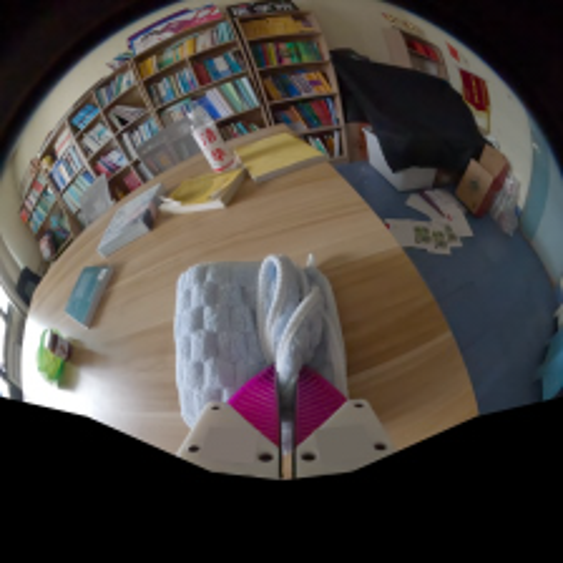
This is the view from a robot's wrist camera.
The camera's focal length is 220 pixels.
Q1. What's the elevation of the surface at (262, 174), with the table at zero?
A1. It's 16 millimeters up.

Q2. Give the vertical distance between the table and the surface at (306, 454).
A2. It's 148 millimeters up.

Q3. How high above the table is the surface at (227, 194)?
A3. It's 15 millimeters up.

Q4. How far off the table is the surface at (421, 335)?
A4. Its height is 0 millimeters.

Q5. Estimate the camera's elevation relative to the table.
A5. It's 238 millimeters up.

